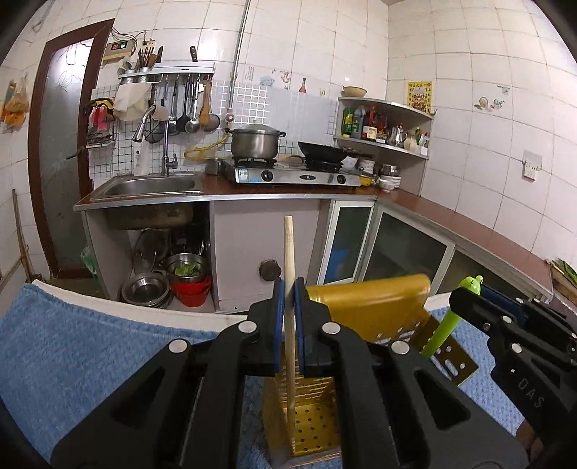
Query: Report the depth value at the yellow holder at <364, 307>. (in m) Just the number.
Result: 0.13
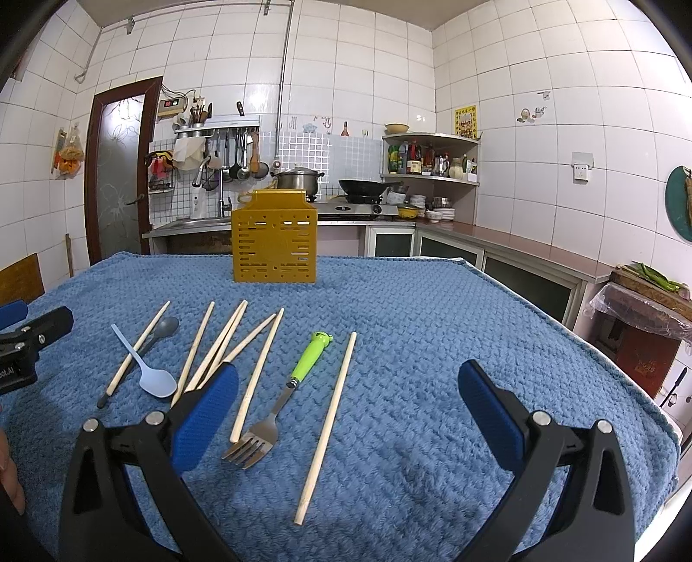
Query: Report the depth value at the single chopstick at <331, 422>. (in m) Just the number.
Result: 0.18
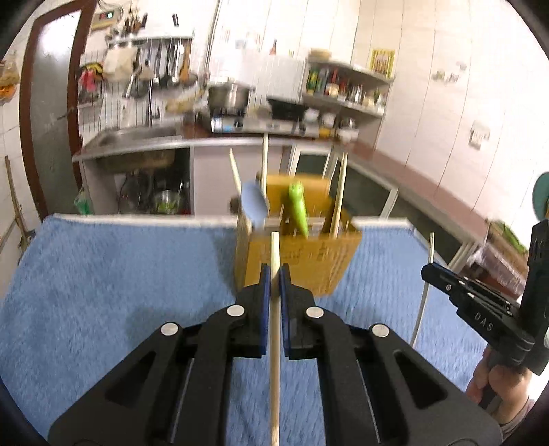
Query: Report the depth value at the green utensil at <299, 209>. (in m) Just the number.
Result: 0.28
